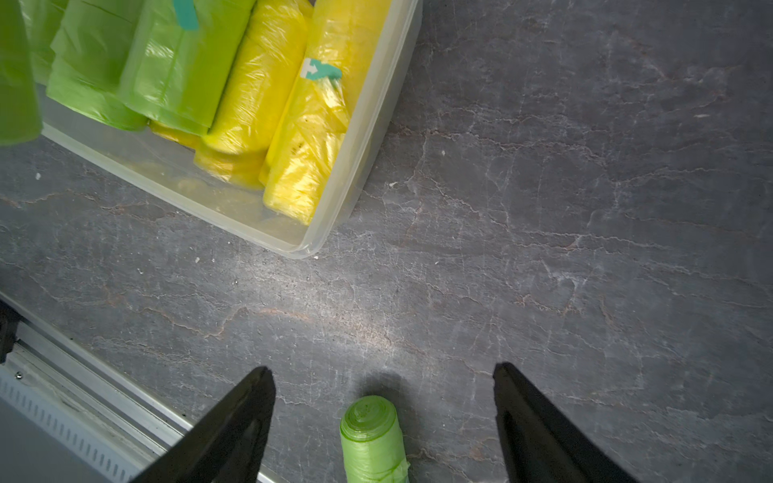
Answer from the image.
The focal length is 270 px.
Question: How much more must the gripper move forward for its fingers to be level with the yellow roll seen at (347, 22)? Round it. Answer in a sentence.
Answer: Ignoring sideways offset, the yellow roll seen at (347, 22) is ahead of the fingertips along the tool axis by 11 centimetres.

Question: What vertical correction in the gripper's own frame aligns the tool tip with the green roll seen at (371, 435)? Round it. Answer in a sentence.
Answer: The up/down offset of the green roll seen at (371, 435) from the tool axis, in the end effector's frame, is 14 centimetres down.

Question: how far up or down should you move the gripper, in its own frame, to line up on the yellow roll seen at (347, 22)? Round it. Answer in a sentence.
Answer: The up/down offset of the yellow roll seen at (347, 22) from the tool axis, in the gripper's frame, is 12 centimetres up.

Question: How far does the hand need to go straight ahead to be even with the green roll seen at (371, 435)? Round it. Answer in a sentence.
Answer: Along the gripper's pointing direction, the green roll seen at (371, 435) lies ahead of the fingertips by 6 centimetres.

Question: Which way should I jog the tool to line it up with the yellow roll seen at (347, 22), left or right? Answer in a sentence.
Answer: The yellow roll seen at (347, 22) is positioned to the gripper's left.

